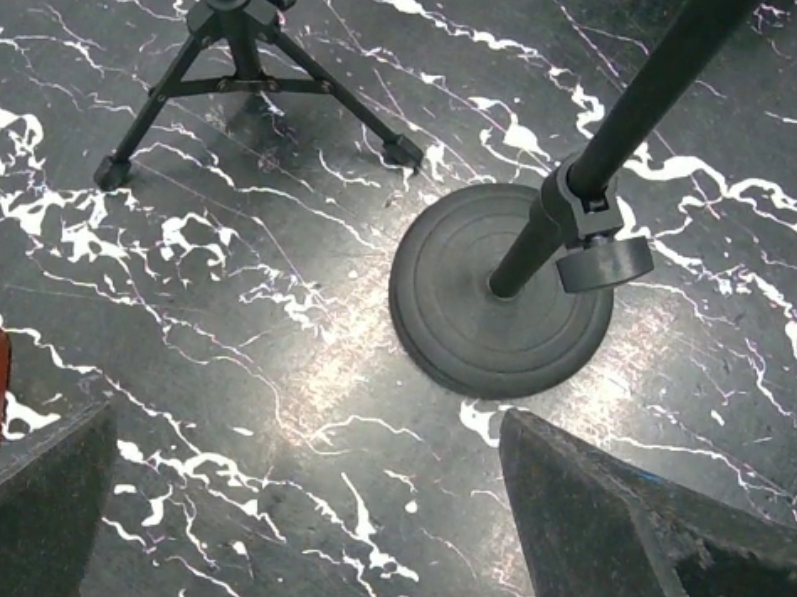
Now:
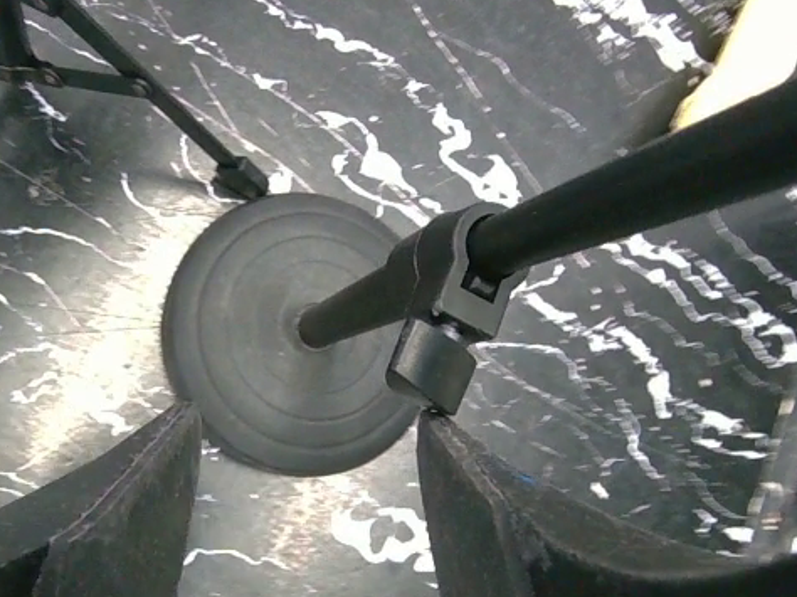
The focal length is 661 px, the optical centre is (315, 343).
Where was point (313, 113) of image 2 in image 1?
[466, 99]
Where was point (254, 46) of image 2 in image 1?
[422, 52]
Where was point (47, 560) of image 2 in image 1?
on the gripper
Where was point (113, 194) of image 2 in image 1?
[312, 163]
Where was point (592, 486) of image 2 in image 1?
[712, 414]
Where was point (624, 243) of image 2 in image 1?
[762, 197]
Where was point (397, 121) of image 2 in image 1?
[538, 101]
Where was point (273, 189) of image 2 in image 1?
[429, 158]
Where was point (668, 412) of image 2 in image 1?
out of view
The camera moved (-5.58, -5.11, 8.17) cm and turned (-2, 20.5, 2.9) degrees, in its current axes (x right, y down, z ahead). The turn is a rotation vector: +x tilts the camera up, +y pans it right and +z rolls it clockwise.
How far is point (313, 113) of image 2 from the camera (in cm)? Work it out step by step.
Match in image 1: (466, 99)
Lens distortion: small
Corrected for the turn = (466, 99) rotated by (2, -20.5, -2.9) degrees = (214, 74)
Parallax in x = 214 - 313 = -99 px
Pixels from centre = 214 - 315 = -101 px
Depth = (focal length × move right - pixels from centre × move ahead) / parallax = (661 × (-5.58) - (-101) × 8.17) / (-99) = (-3688.38 - (-825.17)) / (-99) = -2863.21 / (-99) = 28.9 cm
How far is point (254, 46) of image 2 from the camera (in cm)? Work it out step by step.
Match in image 1: (422, 52)
Lens distortion: small
Corrected for the turn = (422, 52) rotated by (2, -20.5, -2.9) degrees = (167, 21)
Parallax in x = 167 - 254 = -87 px
Pixels from centre = 167 - 315 = -148 px
Depth = (focal length × move right - pixels from centre × move ahead) / parallax = (661 × (-5.58) - (-148) × 8.17) / (-87) = (-3688.38 - (-1209.16)) / (-87) = -2479.22 / (-87) = 28.5 cm
